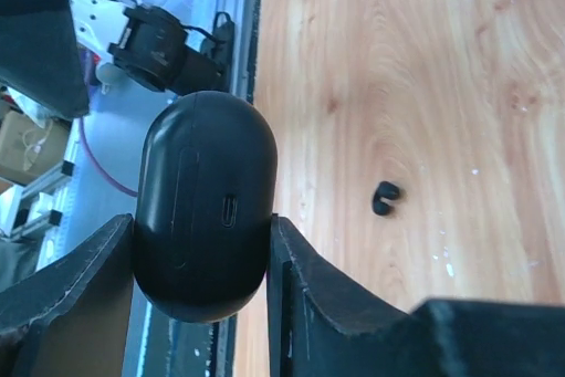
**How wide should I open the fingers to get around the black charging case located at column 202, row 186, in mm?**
Approx. 38 mm

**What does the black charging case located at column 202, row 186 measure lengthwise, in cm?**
Approx. 6.5 cm

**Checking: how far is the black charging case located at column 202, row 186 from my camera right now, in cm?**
Approx. 12.9 cm

